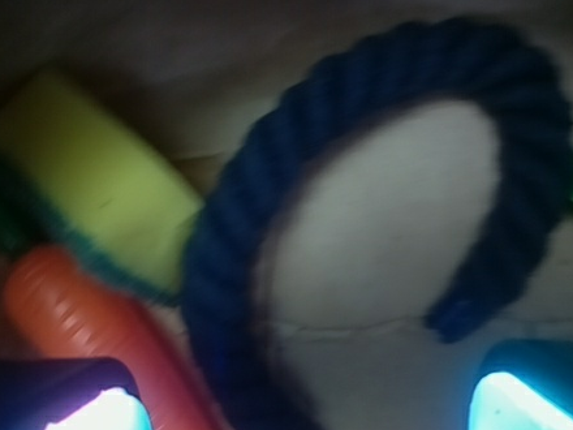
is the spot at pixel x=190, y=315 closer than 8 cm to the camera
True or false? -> false
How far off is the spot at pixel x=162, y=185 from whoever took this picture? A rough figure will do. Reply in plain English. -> The distance from the camera to the spot at pixel x=162, y=185 is 10 cm.
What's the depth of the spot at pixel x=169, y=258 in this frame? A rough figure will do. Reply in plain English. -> Relative to the camera, the spot at pixel x=169, y=258 sits at a depth of 10 cm.
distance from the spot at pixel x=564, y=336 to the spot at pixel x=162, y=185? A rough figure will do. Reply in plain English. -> The estimated distance from the spot at pixel x=162, y=185 to the spot at pixel x=564, y=336 is 11 cm.
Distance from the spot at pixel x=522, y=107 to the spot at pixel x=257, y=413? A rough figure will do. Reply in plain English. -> As the crow flies, the spot at pixel x=257, y=413 to the spot at pixel x=522, y=107 is 10 cm.
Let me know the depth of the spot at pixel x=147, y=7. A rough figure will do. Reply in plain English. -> The depth of the spot at pixel x=147, y=7 is 10 cm.
